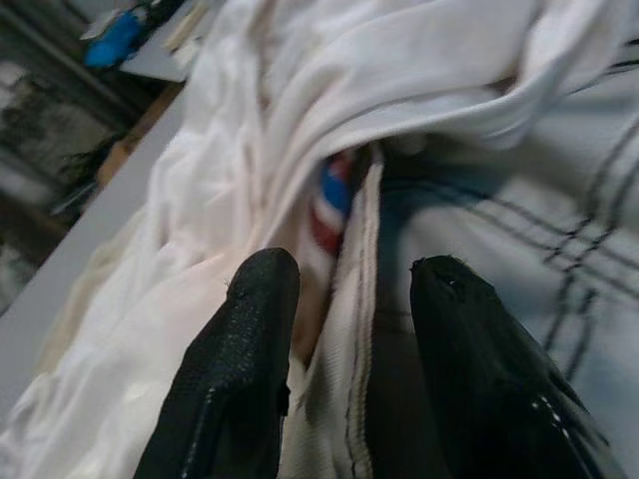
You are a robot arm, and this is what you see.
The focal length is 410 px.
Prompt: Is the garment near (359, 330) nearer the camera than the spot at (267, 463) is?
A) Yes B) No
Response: B)

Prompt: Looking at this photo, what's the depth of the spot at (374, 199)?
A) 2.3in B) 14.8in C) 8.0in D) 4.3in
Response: D)

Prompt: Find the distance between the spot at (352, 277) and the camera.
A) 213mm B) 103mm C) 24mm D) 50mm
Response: B)

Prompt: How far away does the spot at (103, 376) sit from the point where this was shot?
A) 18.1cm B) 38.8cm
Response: A)

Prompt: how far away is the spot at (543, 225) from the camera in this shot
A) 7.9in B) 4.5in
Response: B)

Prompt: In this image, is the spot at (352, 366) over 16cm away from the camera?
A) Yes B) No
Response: B)

